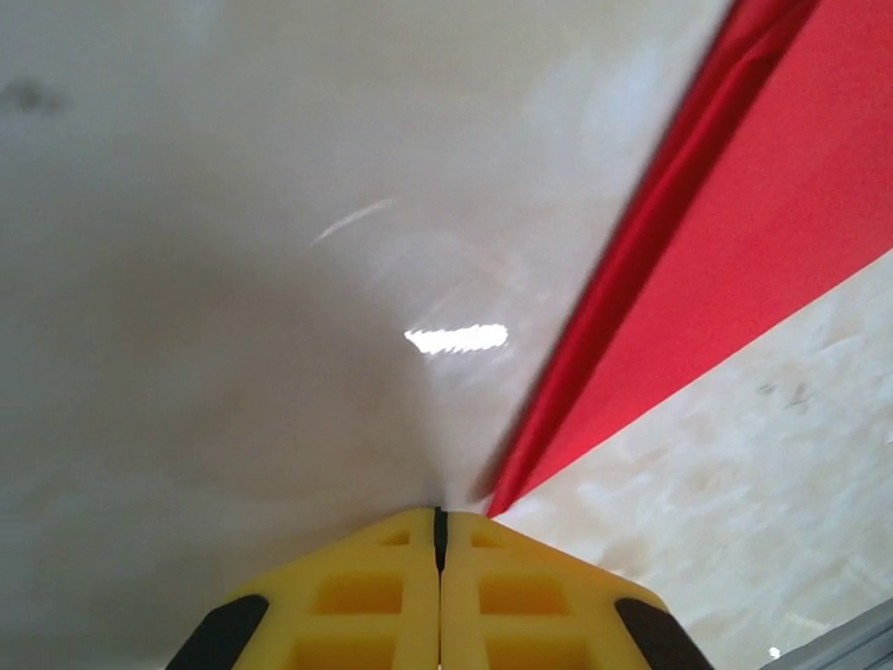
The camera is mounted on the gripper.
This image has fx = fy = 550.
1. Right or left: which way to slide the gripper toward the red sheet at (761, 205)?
Pretty sure it's right.
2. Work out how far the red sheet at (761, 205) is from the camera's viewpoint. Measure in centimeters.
Roughly 9.4 centimetres.
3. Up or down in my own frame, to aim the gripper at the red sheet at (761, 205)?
Move up.
